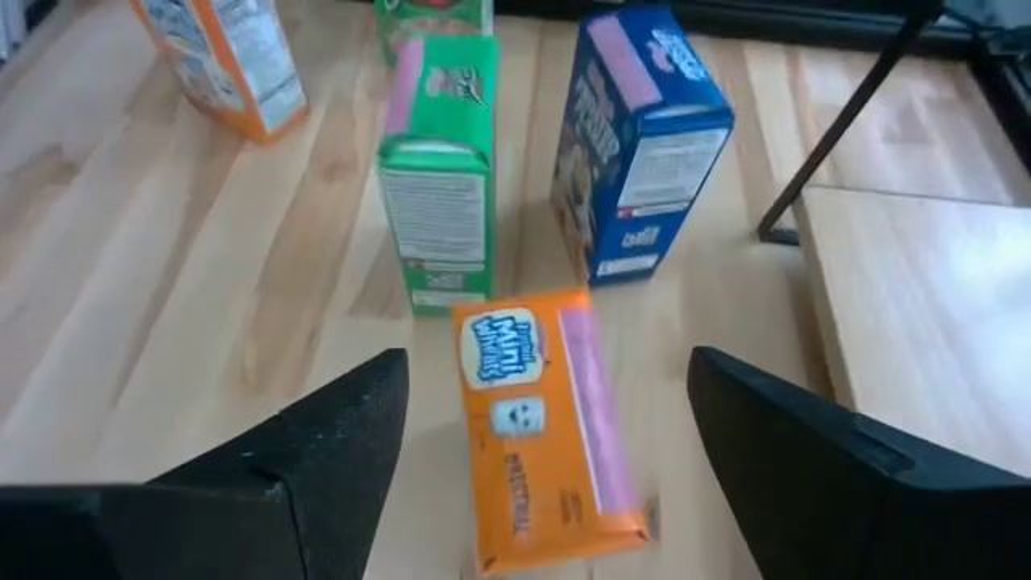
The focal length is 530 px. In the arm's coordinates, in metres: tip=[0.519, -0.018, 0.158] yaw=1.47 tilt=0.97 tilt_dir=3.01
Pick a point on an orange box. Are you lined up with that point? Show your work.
Orange box: pixel (535, 422)
Spot straight below the gripper: (552, 426)
Offset right in the image ≈ -0.004 m
Offset up in the image ≈ 0.001 m
Image right, in the arm's axes = (cos(yaw), sin(yaw)) = (cos(1.47), sin(1.47)) = (0.101, 0.995)
Image up, in the arm's axes = (-sin(yaw), cos(yaw)) = (-0.995, 0.101)
Move = offset right × image right + offset up × image up = -0.004 × (0.101, 0.995) + 0.001 × (-0.995, 0.101) = (-0.001, -0.004) m
New position = tip + move = (0.519, -0.018) + (-0.001, -0.004) = (0.518, -0.022) m
Distance to move = √((-0.001)² + (-0.004)²) = 0.004 m
Lined up (within 0.02 m)? 0.004 < 0.02, so yes
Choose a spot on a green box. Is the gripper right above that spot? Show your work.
Green box: pixel (435, 190)
Spot straight below the gripper: (552, 426)
Offset right in the image ≈ -0.038 m
Offset up in the image ≈ 0.092 m
Image right, in the arm's axes = (cos(yaw), sin(yaw)) = (cos(1.47), sin(1.47)) = (0.101, 0.995)
Image up, in the arm's axes = (-sin(yaw), cos(yaw)) = (-0.995, 0.101)
Move = offset right × image right + offset up × image up = -0.038 × (0.101, 0.995) + 0.092 × (-0.995, 0.101) = (-0.095, -0.029) m
New position = tip + move = (0.519, -0.018) + (-0.095, -0.029) = (0.424, -0.047) m
Distance to move = √((-0.095)² + (-0.029)²) = 0.099 m
Lined up (within 0.02 m)? 0.099 ≥ 0.02, so no
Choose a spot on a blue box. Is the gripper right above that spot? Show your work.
Blue box: pixel (640, 145)
Spot straight below the gripper: (552, 426)
Offset right in the image ≈ 0.039 m
Offset up in the image ≈ 0.113 m
Image right, in the arm's axes = (cos(yaw), sin(yaw)) = (cos(1.47), sin(1.47)) = (0.101, 0.995)
Image up, in the arm's axes = (-sin(yaw), cos(yaw)) = (-0.995, 0.101)
Move = offset right × image right + offset up × image up = 0.039 × (0.101, 0.995) + 0.113 × (-0.995, 0.101) = (-0.108, 0.050) m
New position = tip + move = (0.519, -0.018) + (-0.108, 0.050) = (0.411, 0.032) m
Distance to move = √((-0.108)² + 0.050²) = 0.119 m
Lined up (within 0.02 m)? 0.119 ≥ 0.02, so no
